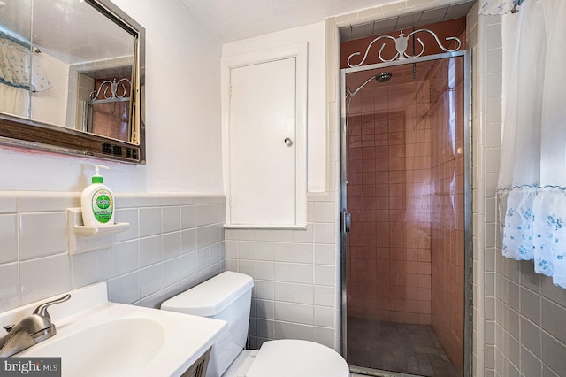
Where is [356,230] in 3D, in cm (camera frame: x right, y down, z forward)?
(46, 26, 158)

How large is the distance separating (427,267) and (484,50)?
48.2 inches

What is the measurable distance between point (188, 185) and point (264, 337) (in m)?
1.02

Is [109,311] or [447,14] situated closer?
[109,311]

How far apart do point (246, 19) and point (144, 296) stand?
1474 millimetres

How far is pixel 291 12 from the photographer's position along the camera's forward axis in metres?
1.37

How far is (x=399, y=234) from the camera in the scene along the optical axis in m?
1.61

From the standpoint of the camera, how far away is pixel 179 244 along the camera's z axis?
1208 mm

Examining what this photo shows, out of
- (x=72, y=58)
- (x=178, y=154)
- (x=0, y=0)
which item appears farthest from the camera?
(x=178, y=154)

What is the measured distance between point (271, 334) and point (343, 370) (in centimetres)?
61

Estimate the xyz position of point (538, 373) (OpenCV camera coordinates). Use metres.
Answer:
(0.94, 0.68, 0.94)

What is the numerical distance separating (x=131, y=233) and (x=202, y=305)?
1.29ft

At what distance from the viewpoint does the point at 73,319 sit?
74 cm

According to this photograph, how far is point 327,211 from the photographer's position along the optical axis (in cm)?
144

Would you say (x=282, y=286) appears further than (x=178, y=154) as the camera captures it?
Yes

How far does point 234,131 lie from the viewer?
1607 millimetres

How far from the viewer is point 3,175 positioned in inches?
25.9

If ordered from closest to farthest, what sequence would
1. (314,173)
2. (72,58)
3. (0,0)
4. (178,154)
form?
1. (0,0)
2. (72,58)
3. (178,154)
4. (314,173)

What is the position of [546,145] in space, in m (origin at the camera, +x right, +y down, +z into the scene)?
(0.80, -0.13, 0.76)

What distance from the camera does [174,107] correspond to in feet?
4.05

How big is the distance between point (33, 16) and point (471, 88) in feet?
5.96

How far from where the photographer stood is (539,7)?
84cm

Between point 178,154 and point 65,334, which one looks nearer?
point 65,334
